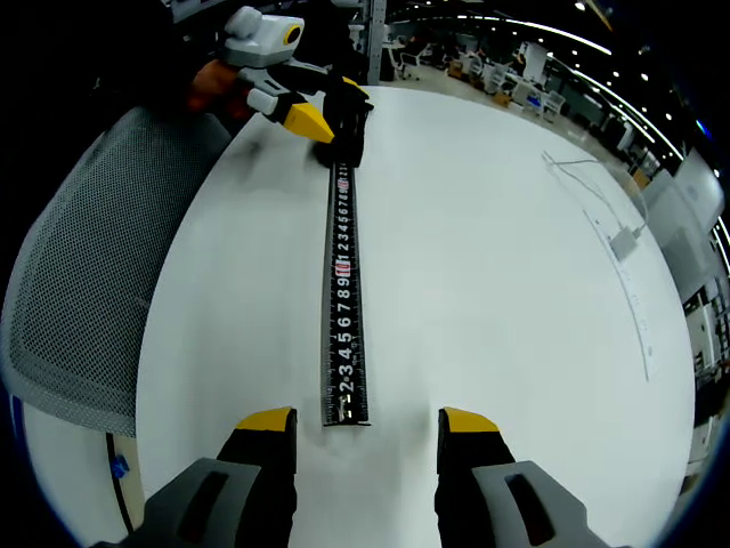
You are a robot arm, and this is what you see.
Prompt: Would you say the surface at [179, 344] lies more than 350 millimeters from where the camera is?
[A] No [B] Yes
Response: [A] No

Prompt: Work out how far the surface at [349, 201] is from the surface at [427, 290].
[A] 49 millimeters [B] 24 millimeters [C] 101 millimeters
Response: [C] 101 millimeters

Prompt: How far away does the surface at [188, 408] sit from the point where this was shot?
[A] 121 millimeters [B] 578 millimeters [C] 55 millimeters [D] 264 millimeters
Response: [A] 121 millimeters

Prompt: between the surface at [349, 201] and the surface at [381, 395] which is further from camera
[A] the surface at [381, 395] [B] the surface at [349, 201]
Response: [B] the surface at [349, 201]

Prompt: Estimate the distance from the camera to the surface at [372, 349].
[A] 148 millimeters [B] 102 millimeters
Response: [A] 148 millimeters

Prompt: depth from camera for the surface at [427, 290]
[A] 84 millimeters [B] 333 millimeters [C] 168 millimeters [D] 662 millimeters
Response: [C] 168 millimeters

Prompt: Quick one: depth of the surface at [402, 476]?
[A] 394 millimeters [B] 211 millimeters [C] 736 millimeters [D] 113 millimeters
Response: [D] 113 millimeters

